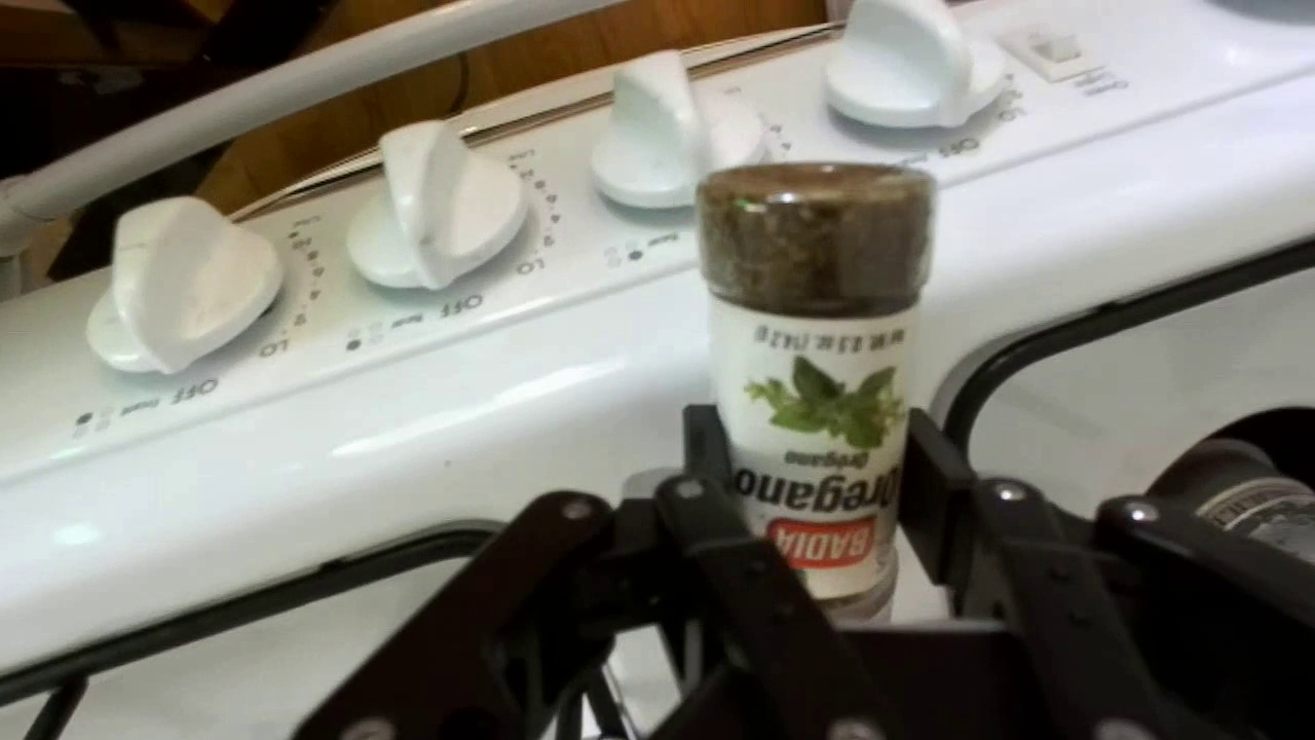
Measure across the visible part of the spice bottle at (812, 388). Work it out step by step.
Physical size ≈ 3.5 cm
Opposite edges: (713, 381), (904, 395)
Apparent size = √((904 − 713)² + (395 − 381)²) = 192 px
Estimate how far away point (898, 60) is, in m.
0.203
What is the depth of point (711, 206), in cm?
13.4
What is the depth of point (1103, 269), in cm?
18.3
